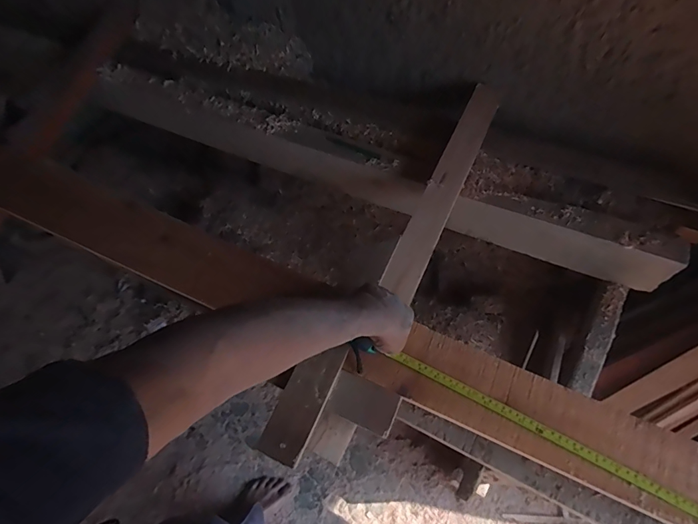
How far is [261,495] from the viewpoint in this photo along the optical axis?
116.9 centimetres

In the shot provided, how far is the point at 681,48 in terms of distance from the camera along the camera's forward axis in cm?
68.6

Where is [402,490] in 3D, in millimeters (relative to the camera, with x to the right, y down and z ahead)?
(157, 669, 1179)

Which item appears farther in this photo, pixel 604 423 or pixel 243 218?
pixel 243 218

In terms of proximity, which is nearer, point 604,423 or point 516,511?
point 604,423

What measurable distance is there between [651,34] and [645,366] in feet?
2.291

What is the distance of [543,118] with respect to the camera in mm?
905

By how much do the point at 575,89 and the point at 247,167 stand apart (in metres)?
1.086

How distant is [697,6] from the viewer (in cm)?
62.9

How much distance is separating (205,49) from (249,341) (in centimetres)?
96.0

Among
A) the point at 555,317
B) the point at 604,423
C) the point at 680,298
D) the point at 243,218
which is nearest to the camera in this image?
the point at 604,423

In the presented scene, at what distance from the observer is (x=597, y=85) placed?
31.16 inches

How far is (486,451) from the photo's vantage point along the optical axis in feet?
1.979

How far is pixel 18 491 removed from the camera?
0.190 meters

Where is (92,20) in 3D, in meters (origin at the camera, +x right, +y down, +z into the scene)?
(-0.674, -0.635, 1.089)

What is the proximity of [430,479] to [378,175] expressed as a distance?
2.943ft

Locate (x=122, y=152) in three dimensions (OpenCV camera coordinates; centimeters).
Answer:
(-94.5, -45.6, 172.5)

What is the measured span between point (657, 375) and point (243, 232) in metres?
1.266

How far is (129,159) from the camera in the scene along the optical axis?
1.746 metres

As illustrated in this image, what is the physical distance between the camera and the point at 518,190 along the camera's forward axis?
0.857 m

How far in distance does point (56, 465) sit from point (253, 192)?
135.7 centimetres

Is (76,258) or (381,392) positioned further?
(76,258)

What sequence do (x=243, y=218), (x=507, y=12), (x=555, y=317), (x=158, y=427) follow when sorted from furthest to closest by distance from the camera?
1. (x=243, y=218)
2. (x=555, y=317)
3. (x=507, y=12)
4. (x=158, y=427)
